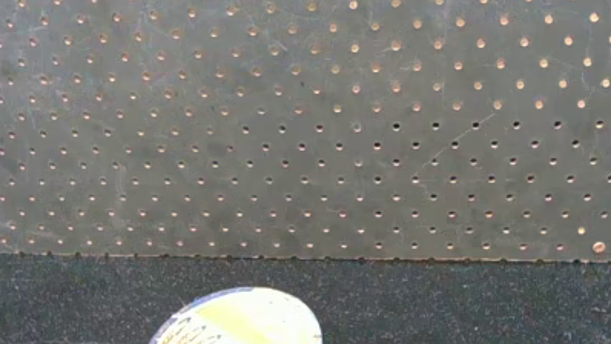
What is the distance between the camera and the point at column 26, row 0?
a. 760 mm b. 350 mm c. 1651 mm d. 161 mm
b
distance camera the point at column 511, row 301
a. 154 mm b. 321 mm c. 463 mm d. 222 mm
b
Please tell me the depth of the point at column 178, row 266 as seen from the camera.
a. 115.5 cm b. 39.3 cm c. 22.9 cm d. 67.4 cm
b
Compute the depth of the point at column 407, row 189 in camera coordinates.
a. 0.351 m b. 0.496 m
a
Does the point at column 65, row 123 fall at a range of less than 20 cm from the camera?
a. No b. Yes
a
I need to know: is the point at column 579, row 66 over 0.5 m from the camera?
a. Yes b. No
b
